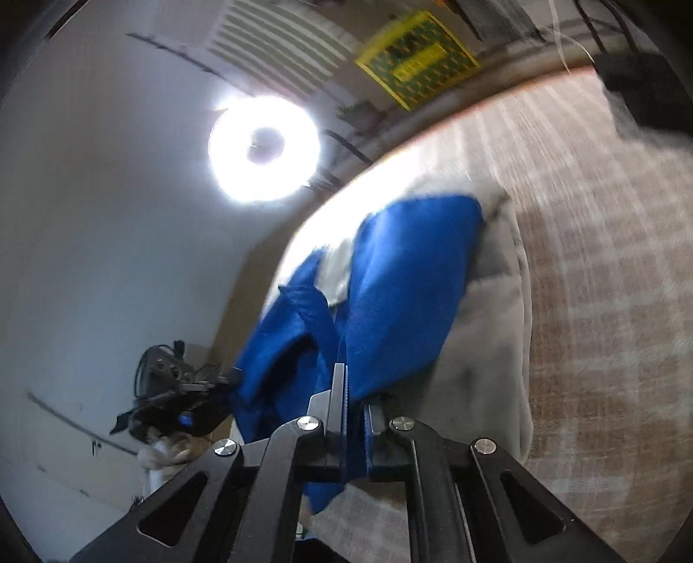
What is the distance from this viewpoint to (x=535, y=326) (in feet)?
0.486

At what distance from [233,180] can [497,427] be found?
0.783 meters

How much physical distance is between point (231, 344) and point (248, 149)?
1.645 meters

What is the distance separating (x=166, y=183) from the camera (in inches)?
78.37

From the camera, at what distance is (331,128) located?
103.8cm

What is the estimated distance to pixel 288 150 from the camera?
2.134ft

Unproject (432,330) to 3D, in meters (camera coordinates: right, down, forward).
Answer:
(0.039, 0.014, 0.120)

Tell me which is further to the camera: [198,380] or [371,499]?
[198,380]

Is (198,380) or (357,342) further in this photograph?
(198,380)

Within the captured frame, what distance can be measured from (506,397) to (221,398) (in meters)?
0.283

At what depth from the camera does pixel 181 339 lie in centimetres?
220.2

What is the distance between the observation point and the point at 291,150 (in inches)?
25.69

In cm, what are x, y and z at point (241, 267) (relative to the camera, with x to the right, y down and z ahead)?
(-118.7, -37.1, 278.1)

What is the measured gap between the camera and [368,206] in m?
0.433

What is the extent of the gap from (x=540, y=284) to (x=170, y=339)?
2.709m

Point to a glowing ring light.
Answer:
(264, 150)

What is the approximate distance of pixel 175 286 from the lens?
220.3 cm

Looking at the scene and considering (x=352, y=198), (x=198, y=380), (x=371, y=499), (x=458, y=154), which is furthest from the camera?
(x=352, y=198)
